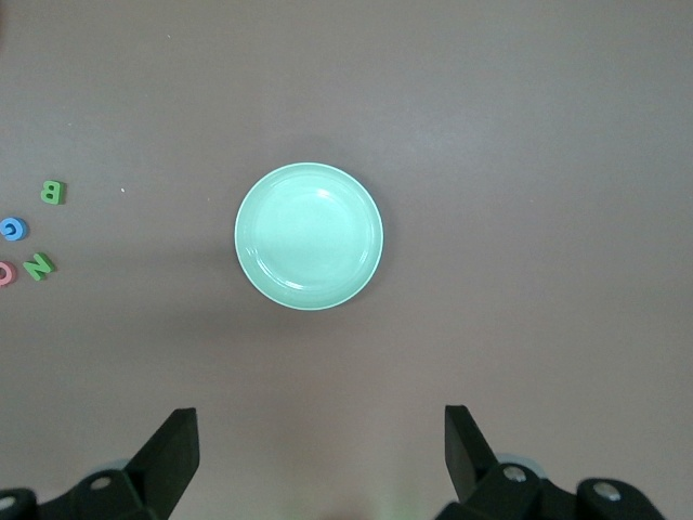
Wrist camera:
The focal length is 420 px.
- I want to know how far the mint green plate is from the camera. Report lengths in centimeters. Roughly is fine.
= 58
- 9 centimeters: is the mint green plate wider than that? Write 1 for yes and 0 for no.
= 1
